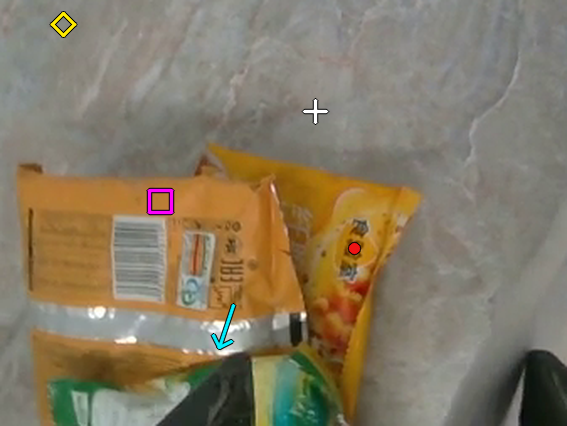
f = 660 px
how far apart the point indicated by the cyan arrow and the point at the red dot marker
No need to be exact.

8 centimeters

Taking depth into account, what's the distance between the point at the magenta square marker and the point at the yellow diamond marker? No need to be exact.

They're about 23 centimeters apart.

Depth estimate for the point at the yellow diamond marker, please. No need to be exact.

Around 50 centimeters.

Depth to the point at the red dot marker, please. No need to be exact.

The point at the red dot marker sits about 33 centimeters away.

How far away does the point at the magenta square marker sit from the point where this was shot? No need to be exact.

35 centimeters, roughly.

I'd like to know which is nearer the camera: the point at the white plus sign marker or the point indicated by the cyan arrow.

The point indicated by the cyan arrow is nearer.

